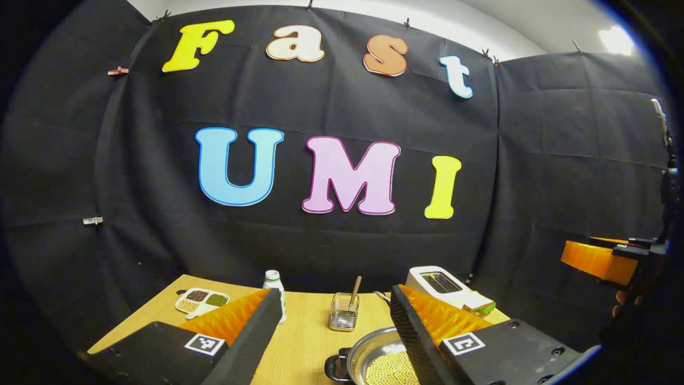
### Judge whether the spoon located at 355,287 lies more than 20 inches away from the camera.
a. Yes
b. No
a.

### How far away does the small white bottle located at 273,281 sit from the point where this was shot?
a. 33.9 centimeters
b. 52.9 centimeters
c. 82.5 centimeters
b.

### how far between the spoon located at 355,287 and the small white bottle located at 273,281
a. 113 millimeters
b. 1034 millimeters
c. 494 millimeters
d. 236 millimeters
d.

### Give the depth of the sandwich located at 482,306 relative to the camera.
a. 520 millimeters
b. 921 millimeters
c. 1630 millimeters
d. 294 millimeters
a.

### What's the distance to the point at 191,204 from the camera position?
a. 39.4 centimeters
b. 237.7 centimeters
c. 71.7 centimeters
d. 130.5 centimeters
c.

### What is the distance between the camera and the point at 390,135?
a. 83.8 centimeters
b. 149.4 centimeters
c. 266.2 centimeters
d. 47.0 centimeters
a.

